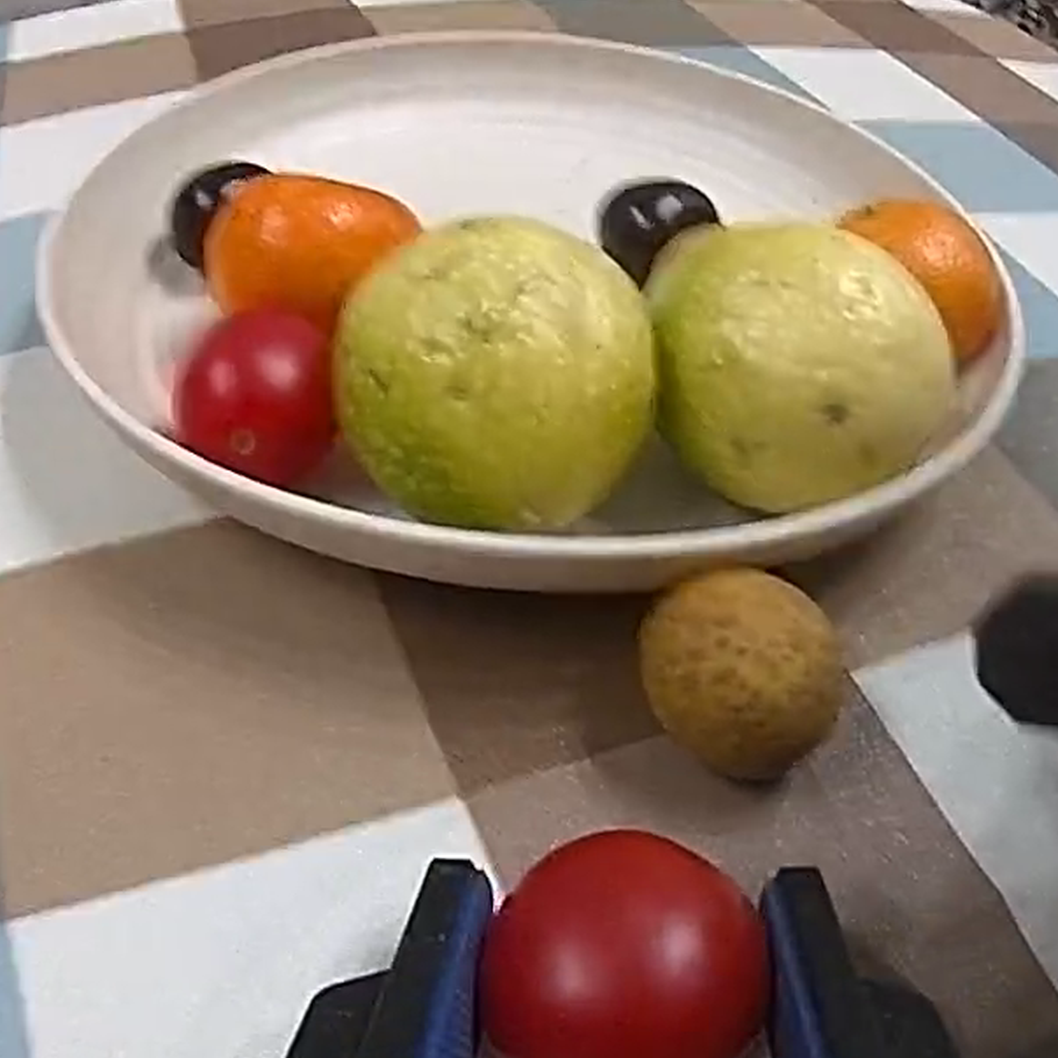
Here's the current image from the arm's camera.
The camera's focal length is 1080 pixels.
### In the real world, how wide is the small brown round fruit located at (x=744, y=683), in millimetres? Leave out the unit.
29

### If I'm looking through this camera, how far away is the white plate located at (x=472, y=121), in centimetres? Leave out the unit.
26.3

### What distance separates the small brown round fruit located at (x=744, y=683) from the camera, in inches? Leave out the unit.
5.5

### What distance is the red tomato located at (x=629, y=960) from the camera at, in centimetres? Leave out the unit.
10.4

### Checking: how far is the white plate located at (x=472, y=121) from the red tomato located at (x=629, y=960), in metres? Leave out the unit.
0.234

